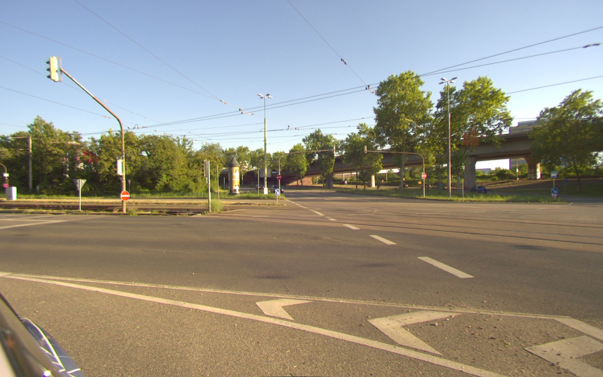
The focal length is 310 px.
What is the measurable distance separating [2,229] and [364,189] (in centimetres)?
5533

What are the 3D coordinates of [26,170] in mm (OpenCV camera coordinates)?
(-53933, -3330, 62566)

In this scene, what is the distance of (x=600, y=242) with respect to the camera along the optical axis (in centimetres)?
784

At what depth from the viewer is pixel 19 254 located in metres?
7.21

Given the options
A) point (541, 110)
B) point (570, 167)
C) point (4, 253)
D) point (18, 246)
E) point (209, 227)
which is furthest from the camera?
point (541, 110)

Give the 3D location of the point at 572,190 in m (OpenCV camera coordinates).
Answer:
(51.20, 0.54, 58.26)

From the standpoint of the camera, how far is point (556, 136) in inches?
2115

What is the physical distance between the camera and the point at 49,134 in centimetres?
6153

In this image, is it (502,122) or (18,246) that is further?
(502,122)

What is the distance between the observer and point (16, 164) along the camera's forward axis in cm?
6059

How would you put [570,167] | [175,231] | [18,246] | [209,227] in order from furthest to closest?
[570,167] → [209,227] → [175,231] → [18,246]

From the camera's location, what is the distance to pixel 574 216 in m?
15.2

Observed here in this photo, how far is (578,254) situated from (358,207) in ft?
61.0

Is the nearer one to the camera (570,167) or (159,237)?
(159,237)

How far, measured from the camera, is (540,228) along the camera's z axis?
10519 millimetres

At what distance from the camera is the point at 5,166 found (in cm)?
6168

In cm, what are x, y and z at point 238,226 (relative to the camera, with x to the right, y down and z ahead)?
(-227, 147, 1216)

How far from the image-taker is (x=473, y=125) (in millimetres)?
45563

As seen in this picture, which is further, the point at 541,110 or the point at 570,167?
the point at 541,110

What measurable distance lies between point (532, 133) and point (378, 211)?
56.6 metres

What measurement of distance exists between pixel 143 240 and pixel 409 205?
22263 millimetres

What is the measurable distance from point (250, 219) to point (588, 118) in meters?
62.2

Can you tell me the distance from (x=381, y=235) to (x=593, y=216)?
13441 millimetres
